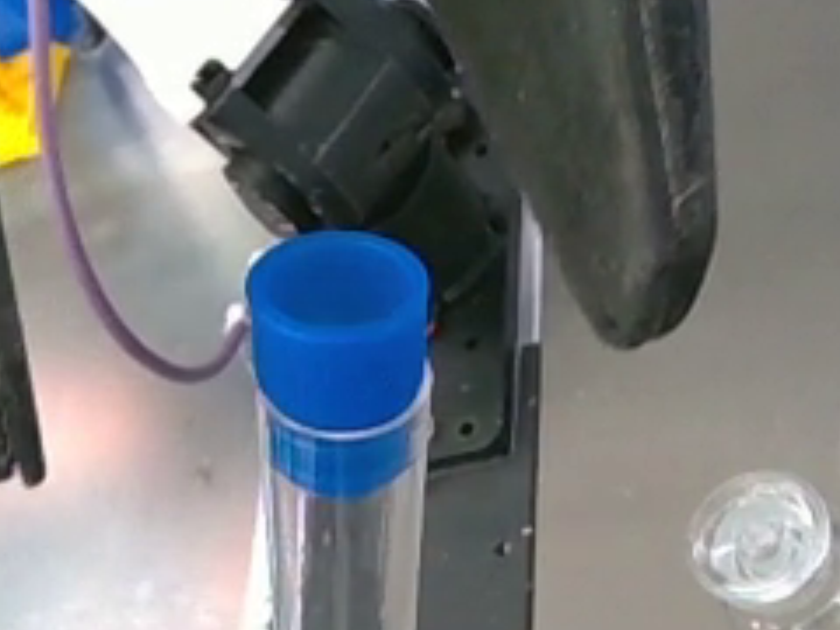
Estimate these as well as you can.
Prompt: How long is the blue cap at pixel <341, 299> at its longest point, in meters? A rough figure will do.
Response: approx. 0.02 meters

